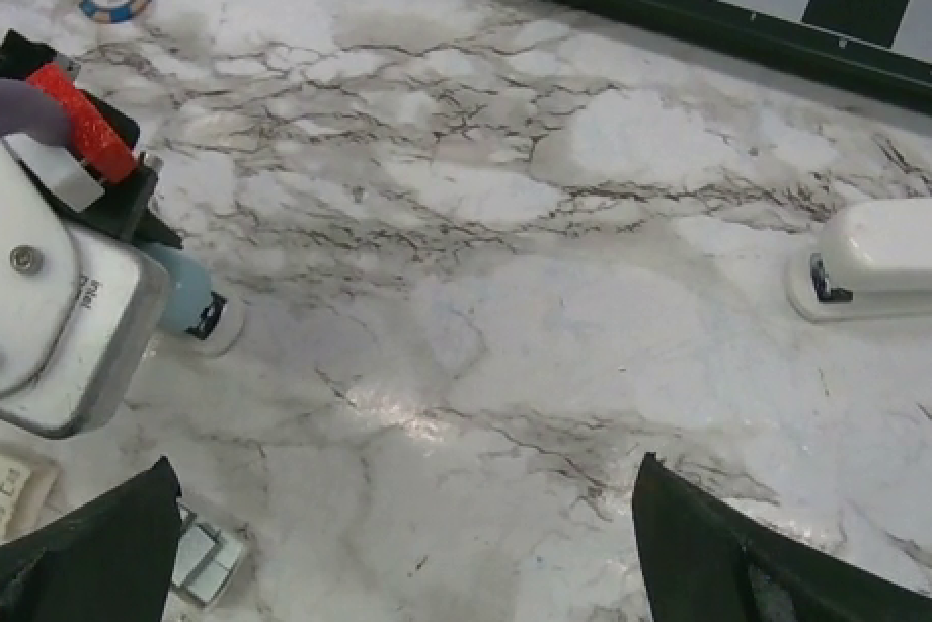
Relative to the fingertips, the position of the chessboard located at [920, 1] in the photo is higher.
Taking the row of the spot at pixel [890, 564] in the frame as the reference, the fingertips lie above it.
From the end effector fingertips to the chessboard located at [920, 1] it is 12.0 inches.
